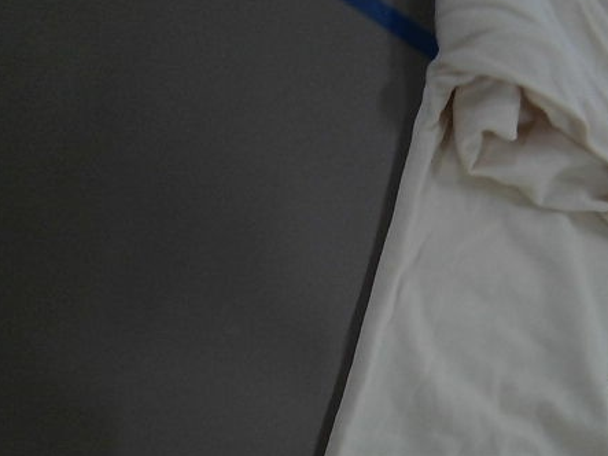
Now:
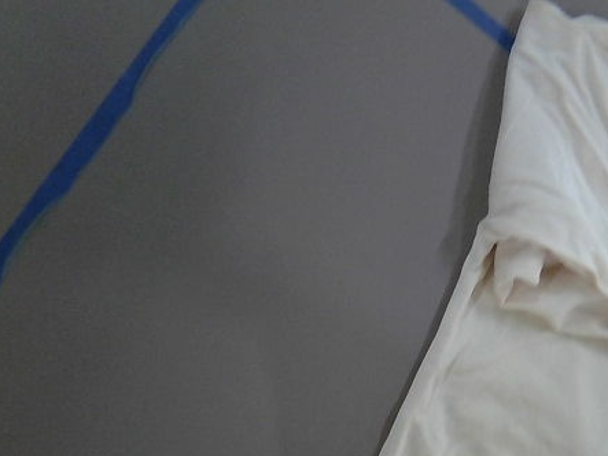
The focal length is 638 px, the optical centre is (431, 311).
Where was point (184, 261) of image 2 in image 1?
out of view
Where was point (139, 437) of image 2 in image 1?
out of view
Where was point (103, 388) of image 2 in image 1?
out of view
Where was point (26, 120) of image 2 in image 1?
out of view
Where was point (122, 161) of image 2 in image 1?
out of view
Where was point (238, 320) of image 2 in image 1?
out of view
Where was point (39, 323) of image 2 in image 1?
out of view
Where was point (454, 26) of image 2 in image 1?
out of view
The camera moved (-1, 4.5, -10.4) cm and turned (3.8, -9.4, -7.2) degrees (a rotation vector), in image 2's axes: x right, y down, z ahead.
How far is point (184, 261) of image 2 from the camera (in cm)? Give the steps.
Match in image 1: out of view, so can't triangulate
Depth ≈ 28.9 cm
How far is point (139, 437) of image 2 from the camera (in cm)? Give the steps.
Match in image 1: out of view, so can't triangulate
Depth ≈ 27.9 cm
